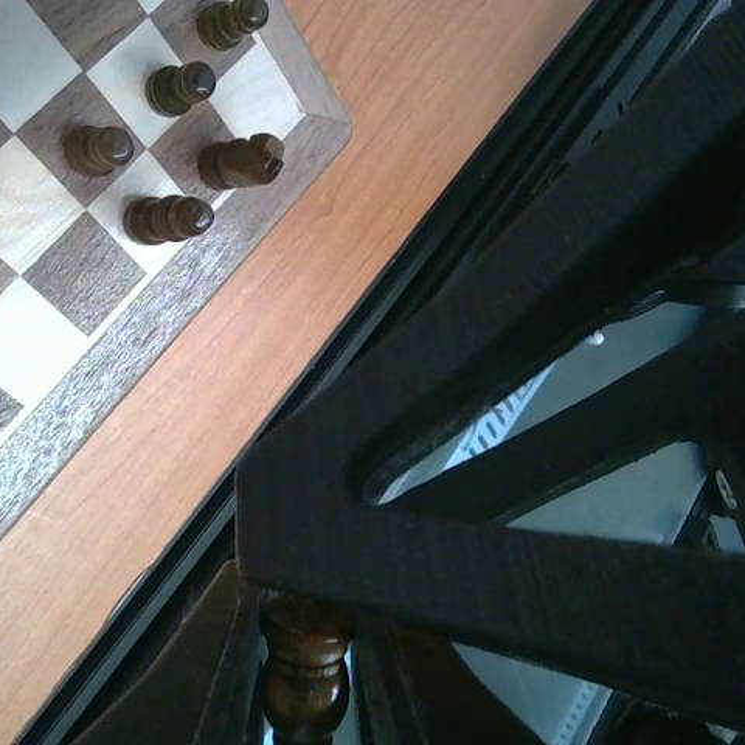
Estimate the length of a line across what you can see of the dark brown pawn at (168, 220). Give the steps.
Actual span ≈ 1.3 cm
Edges: (167, 198), (170, 241)
Apparent span = √((170 − 167)² + (241 − 198)²) = 43 px
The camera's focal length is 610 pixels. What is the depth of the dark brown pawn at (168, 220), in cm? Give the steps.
Depth = focal length × actual span ÷ apparent span = 610 × 1.3 ÷ 43 = 18.4 cm
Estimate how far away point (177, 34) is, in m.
0.208
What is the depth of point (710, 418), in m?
0.091
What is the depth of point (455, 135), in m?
0.337
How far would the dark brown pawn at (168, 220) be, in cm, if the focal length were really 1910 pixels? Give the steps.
Depth = focal length × actual span ÷ apparent span = 1910 × 1.3 ÷ 43 = 57.7 cm
